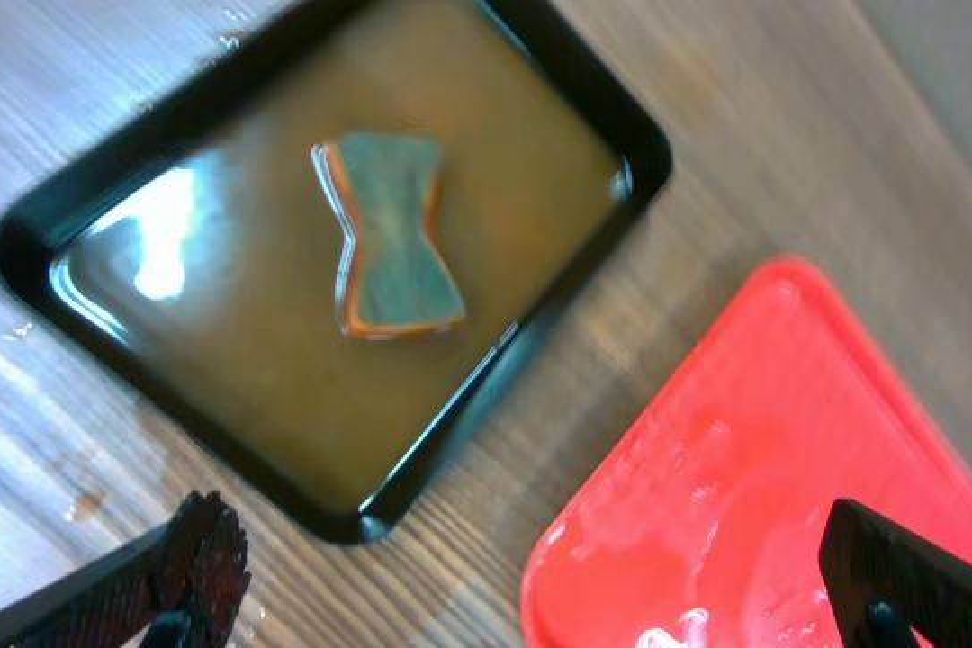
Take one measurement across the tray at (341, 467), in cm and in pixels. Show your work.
Actual size ≈ 19.8 cm
Edges: (194, 79), (532, 351)
Size in the image = √((532 − 194)² + (351 − 79)²) = 434 px
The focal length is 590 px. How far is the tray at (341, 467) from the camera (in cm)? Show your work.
Distance from the camera = focal length × actual size ÷ size in the image = 590 × 19.8 ÷ 434 = 26.9 cm
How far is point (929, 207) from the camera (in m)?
0.478
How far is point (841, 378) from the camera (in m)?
0.412
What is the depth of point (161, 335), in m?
0.250
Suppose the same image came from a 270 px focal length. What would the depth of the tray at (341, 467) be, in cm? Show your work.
Distance from the camera = focal length × actual size ÷ size in the image = 270 × 19.8 ÷ 434 = 12.3 cm
